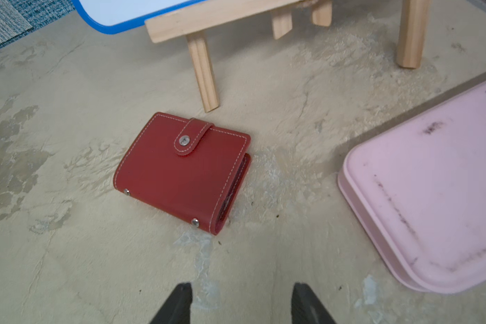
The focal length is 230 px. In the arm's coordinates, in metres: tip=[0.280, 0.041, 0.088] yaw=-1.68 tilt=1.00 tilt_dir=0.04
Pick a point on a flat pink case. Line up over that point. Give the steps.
Flat pink case: pixel (475, 183)
Spot straight below the gripper: (267, 302)
Offset right in the picture ≈ 0.127 m
Offset up in the picture ≈ 0.055 m
Picture right, in the arm's axes = (cos(yaw), sin(yaw)) = (cos(-1.68), sin(-1.68)) = (-0.109, -0.994)
Picture up, in the arm's axes = (-sin(yaw), cos(yaw)) = (0.994, -0.109)
Move = offset right · picture right + offset up · picture up = 0.127 · (-0.109, -0.994) + 0.055 · (0.994, -0.109) = (0.041, -0.132) m
Goal = tip + move = (0.280, 0.041) + (0.041, -0.132) = (0.321, -0.091) m
Length of the move = √(0.041² + (-0.132)²) = 0.138 m
Lined up to begin with (within 0.02 m)? 0.138 ≥ 0.02, so no
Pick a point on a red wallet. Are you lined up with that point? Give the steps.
Red wallet: pixel (184, 172)
Spot straight below the gripper: (267, 302)
Offset right in the picture ≈ -0.061 m
Offset up in the picture ≈ 0.088 m
Picture right, in the arm's axes = (cos(yaw), sin(yaw)) = (cos(-1.68), sin(-1.68)) = (-0.109, -0.994)
Picture up, in the arm's axes = (-sin(yaw), cos(yaw)) = (0.994, -0.109)
Move = offset right · picture right + offset up · picture up = -0.061 · (-0.109, -0.994) + 0.088 · (0.994, -0.109) = (0.094, 0.051) m
Goal = tip + move = (0.280, 0.041) + (0.094, 0.051) = (0.374, 0.092) m
Length of the move = √(0.094² + 0.051²) = 0.107 m
Lined up (within 0.02 m)? 0.107 ≥ 0.02, so no
